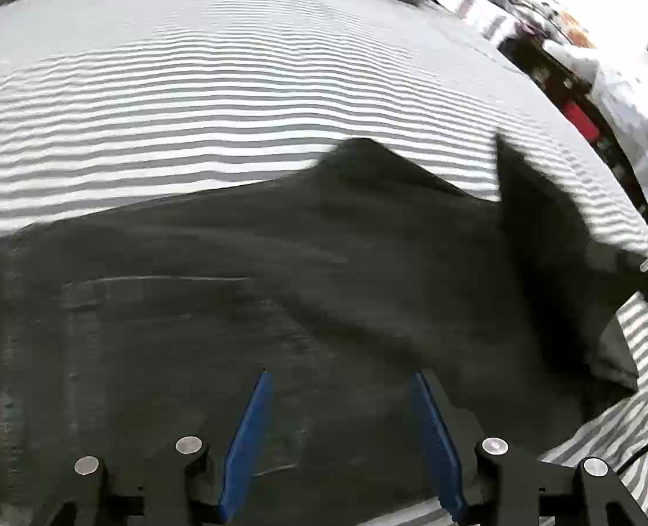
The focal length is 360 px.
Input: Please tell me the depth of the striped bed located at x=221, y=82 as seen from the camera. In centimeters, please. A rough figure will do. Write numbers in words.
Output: thirty-two centimetres
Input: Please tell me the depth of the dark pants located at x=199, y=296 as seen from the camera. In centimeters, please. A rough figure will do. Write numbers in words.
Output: nineteen centimetres
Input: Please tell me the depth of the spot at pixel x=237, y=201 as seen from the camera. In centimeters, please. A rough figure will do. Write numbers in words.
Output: twenty-three centimetres
